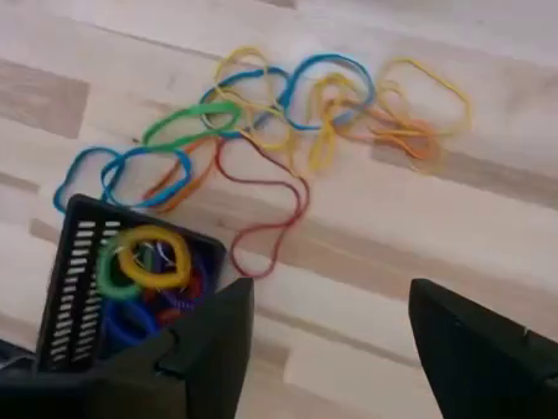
approach-axis distance from fingertips to the black basket near column 72, row 332 (centimeters)	15.5
in-hand camera vertical offset from the gripper axis to the black basket near column 72, row 332 (centimeters; use signs: + is down)	12.4
lateral move to align with the black basket near column 72, row 332 (centimeters; positive means right)	-17.6
